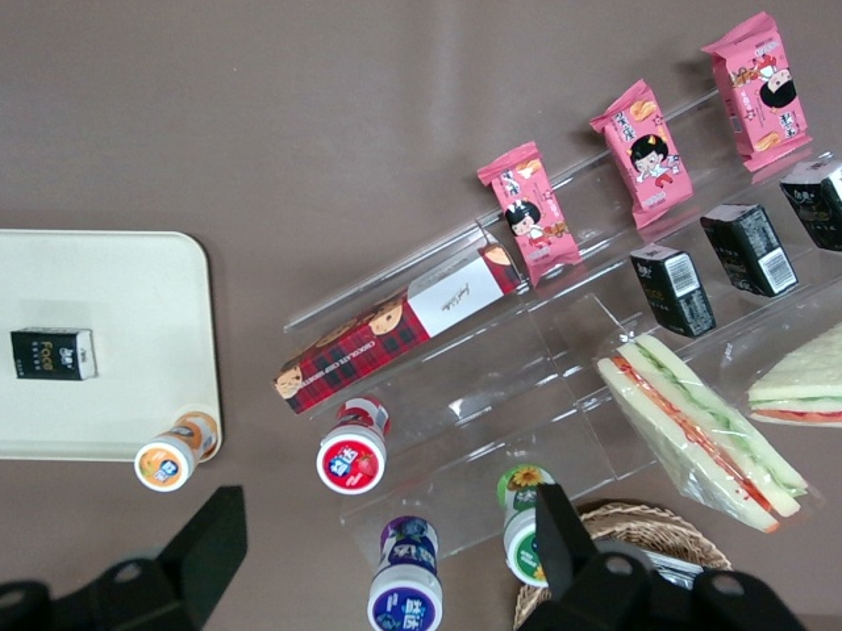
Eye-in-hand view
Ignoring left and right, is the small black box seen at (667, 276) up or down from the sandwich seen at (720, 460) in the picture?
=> Up
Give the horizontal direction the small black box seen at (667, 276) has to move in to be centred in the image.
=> Left
